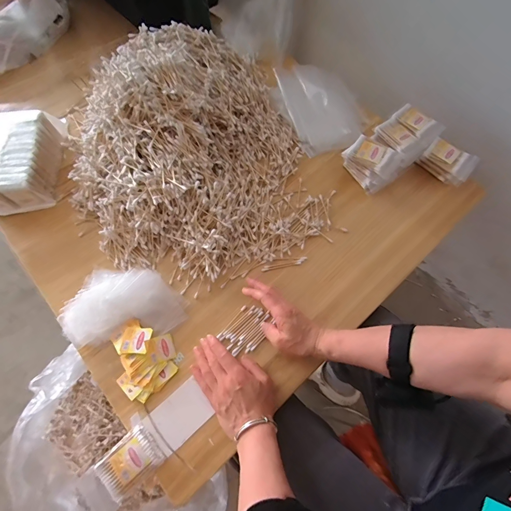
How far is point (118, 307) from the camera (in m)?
0.477
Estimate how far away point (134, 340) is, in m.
0.461
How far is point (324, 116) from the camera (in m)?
0.601
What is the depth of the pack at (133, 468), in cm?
40.8
